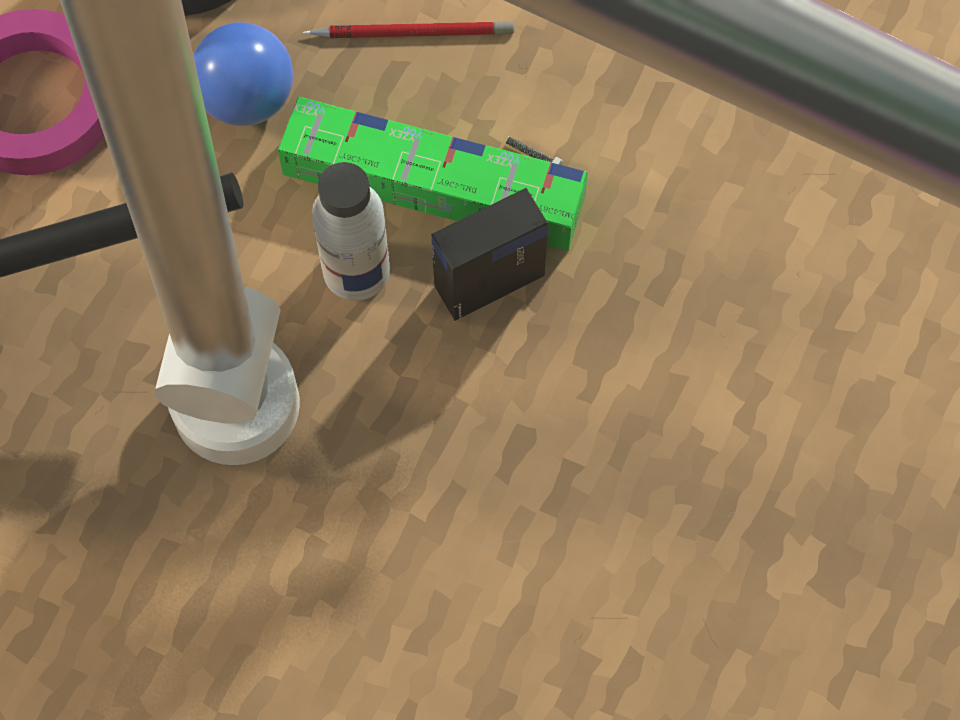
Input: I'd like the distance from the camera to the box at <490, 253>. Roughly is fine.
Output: In camera coordinates, the box at <490, 253> has a depth of 1.2 metres.
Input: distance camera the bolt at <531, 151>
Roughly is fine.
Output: The camera is separated from the bolt at <531, 151> by 1.3 metres.
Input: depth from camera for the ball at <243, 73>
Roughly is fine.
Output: From the viewpoint of this photo, the ball at <243, 73> is 1.2 metres away.
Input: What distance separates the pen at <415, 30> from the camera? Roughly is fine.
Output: In camera coordinates, the pen at <415, 30> has a depth of 1.3 metres.
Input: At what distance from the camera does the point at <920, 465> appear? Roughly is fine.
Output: Along the camera's viewing axis, the point at <920, 465> is 1.2 metres out.
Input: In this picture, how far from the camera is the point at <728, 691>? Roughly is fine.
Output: From the viewpoint of this photo, the point at <728, 691> is 1.2 metres away.
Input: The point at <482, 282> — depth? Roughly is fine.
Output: The camera depth at the point at <482, 282> is 1.2 metres.
